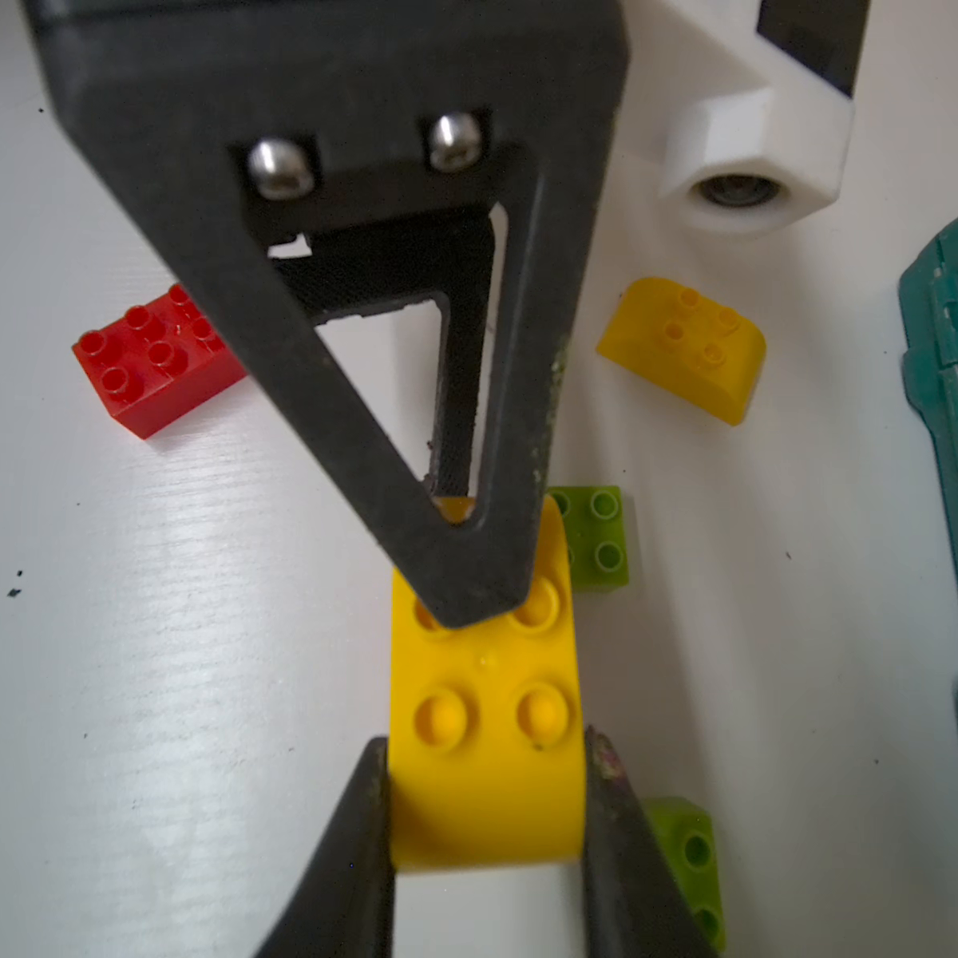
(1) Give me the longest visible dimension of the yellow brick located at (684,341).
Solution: around 2.3 inches
